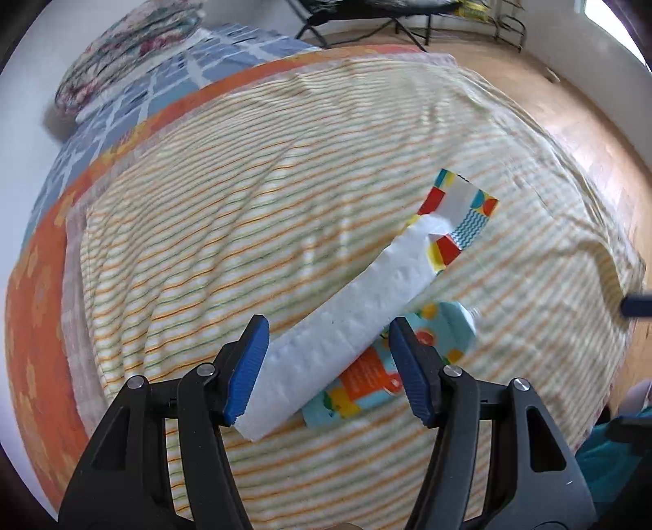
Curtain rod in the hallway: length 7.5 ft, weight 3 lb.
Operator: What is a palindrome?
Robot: It is a word or phrase that reads the same forwards and backwards.
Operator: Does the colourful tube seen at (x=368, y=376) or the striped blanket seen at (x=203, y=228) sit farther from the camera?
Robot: striped blanket
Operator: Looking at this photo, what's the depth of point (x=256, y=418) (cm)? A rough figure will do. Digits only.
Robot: 10
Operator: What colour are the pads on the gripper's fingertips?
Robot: The pads are blue.
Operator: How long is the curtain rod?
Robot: 7.5 ft
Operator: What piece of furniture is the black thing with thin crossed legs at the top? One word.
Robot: Chair
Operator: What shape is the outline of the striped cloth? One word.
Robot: Round
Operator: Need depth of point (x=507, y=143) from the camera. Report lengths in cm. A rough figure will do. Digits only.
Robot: 20
